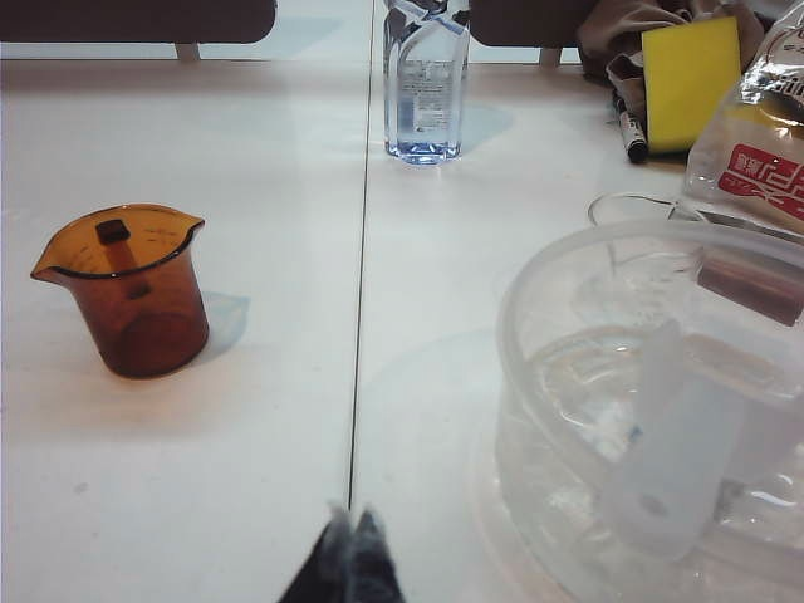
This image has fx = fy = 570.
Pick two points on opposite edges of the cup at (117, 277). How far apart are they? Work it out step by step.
Real size ≈ 7.8 cm
Edge pixels: (115, 207), (122, 376)
Size in pixels = sqrt((122 - 115)^2 + (376 - 207)^2) = 169 px
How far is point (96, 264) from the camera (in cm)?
26.4
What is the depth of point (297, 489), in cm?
22.5
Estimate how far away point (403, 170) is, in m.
0.44
